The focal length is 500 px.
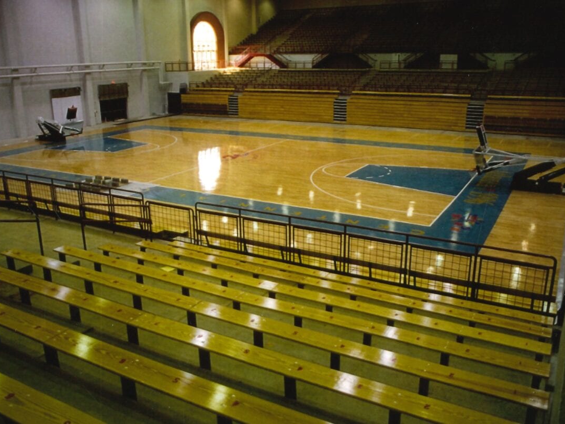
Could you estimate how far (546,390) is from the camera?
437 centimetres

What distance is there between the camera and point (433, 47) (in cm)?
3108

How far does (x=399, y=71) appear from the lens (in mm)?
30696

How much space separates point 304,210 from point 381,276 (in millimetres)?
4176

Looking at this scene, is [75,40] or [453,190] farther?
[75,40]

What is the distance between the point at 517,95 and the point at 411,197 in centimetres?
1454

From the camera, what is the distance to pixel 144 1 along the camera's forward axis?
95.6 ft

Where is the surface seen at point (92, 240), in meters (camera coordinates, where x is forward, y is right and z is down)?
(8.67, -3.33, 0.49)

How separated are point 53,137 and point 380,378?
21.8 m

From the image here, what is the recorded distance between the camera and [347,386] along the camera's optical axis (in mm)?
3518

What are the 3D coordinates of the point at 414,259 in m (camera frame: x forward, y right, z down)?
(9.36, 2.48, 0.89)

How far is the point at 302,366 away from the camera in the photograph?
3.76m

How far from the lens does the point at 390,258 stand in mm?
9160

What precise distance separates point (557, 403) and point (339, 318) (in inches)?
78.5

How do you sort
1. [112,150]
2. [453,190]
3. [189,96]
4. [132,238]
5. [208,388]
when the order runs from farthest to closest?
[189,96]
[112,150]
[453,190]
[132,238]
[208,388]

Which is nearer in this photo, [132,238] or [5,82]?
[132,238]

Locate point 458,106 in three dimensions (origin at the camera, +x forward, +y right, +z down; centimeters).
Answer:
(2477, 877, -525)

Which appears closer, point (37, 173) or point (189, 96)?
point (37, 173)

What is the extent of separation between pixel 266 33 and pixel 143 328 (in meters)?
36.8

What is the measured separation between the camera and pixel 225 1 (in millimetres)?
35432

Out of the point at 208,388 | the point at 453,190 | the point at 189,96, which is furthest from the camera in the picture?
the point at 189,96

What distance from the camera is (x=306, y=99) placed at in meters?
28.4

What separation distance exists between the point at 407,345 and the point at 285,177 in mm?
10806
